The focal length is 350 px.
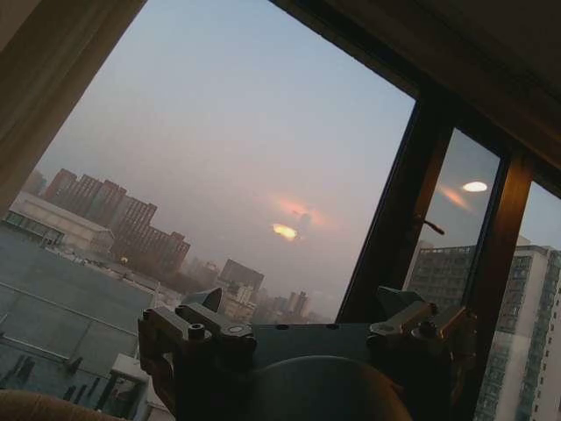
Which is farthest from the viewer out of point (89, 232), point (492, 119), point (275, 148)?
point (492, 119)

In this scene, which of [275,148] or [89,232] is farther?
[275,148]

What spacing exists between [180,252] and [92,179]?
0.359 metres

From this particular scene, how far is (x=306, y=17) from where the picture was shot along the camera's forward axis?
4.601ft

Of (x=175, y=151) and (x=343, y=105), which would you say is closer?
(x=175, y=151)

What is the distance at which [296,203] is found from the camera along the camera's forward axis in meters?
1.300

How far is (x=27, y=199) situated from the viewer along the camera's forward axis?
1.037 m

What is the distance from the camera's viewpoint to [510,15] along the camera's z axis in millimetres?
1177

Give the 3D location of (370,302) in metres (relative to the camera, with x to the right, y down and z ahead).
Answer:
(0.321, 0.330, 1.301)

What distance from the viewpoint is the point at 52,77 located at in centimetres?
80.9

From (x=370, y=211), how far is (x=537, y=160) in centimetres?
92.5

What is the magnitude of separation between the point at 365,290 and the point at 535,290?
94.7 cm

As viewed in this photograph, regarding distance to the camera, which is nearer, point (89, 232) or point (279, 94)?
point (89, 232)

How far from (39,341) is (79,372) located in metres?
0.148

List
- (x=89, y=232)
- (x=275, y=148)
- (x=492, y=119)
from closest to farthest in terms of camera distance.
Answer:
1. (x=89, y=232)
2. (x=275, y=148)
3. (x=492, y=119)

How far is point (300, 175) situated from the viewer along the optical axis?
1318 millimetres

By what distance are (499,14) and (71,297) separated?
1.681 metres

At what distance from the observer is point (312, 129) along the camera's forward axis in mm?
1357

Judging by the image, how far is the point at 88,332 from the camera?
1054 millimetres

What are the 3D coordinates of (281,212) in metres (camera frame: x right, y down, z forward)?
(-0.009, -0.005, 1.277)

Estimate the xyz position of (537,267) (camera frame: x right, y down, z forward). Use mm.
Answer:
(1219, 256, 1669)

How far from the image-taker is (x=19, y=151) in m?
0.797

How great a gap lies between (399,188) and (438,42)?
0.609 m
